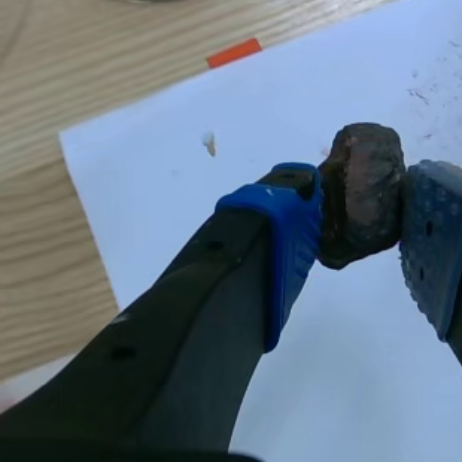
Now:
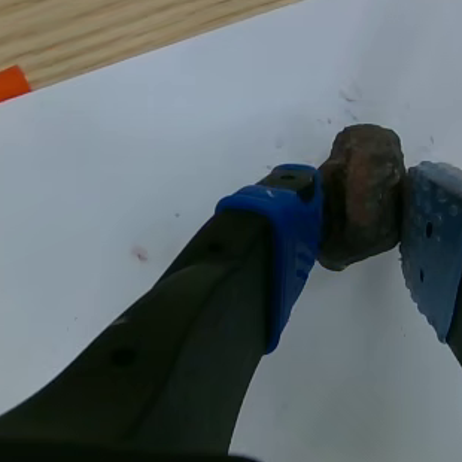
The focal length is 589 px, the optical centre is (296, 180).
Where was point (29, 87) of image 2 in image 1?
[259, 49]
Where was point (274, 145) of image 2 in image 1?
[410, 76]
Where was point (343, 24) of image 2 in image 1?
[446, 0]
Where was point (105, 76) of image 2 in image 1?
[306, 40]
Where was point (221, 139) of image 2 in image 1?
[376, 74]
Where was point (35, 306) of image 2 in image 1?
hidden
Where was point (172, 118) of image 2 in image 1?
[346, 63]
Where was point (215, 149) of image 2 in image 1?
[373, 81]
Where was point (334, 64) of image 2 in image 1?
[443, 23]
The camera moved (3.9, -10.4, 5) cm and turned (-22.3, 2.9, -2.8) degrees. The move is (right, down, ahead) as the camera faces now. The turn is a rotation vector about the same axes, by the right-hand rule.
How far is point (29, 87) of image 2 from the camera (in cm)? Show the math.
In image 1: (259, 49)
Lens distortion: small
Corrected for the turn = (259, 49) rotated by (22.3, -2.9, 2.8) degrees = (233, -234)
Disparity in y = -234 - 87 = -321 px
Pixels from centre = -234 - 180 = -414 px
Depth = (focal length * move down - pixels from centre * move ahead) / disparity = (589 * (-10.4) - (-414) * 5) / (-321) = (-6125.6 - (-2070)) / (-321) = -4055.6 / (-321) = 12.6 cm
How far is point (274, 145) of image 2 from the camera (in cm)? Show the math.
In image 1: (410, 76)
Lens distortion: small
Corrected for the turn = (410, 76) rotated by (22.3, -2.9, 2.8) degrees = (407, -184)
Disparity in y = -184 - 145 = -329 px
Pixels from centre = -184 - 180 = -364 px
Depth = (focal length * move down - pixels from centre * move ahead) / disparity = (589 * (-10.4) - (-364) * 5) / (-329) = (-6125.6 - (-1820)) / (-329) = -4305.6 / (-329) = 13.1 cm
